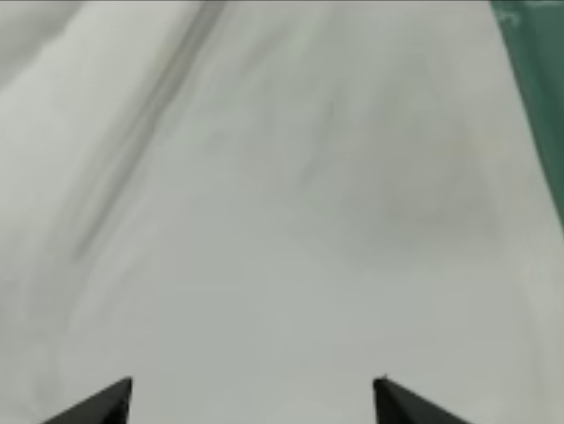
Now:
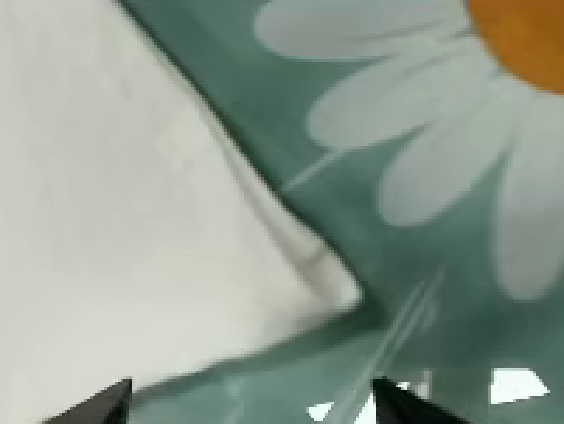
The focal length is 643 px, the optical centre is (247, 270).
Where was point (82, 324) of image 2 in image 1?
[306, 381]
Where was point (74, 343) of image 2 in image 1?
[284, 394]
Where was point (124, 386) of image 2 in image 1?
on the gripper
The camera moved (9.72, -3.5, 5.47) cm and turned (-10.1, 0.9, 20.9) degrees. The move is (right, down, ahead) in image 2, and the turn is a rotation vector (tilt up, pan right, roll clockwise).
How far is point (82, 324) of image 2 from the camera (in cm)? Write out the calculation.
In image 1: (306, 381)
Lens distortion: small
Without the rotation = (306, 381) rotated by (10.1, -0.9, -20.9) degrees = (310, 243)
Parallax in x = 310 - 82 = 228 px
Pixels from centre = 310 - 247 = 63 px
Depth = (focal length * move right - pixels from centre * move ahead) / parallax = (643 * 9.72 - 63 * 5.47) / 228 = (6249.96 - 344.61) / 228 = 5905.35 / 228 = 25.9 cm
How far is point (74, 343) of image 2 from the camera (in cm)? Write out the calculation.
In image 1: (284, 394)
Lens distortion: small
Without the rotation = (284, 394) rotated by (10.1, -0.9, -20.9) degrees = (294, 262)
Parallax in x = 294 - 74 = 220 px
Pixels from centre = 294 - 247 = 47 px
Depth = (focal length * move right - pixels from centre * move ahead) / parallax = (643 * 9.72 - 47 * 5.47) / 220 = (6249.96 - 257.09) / 220 = 5992.87 / 220 = 27.2 cm
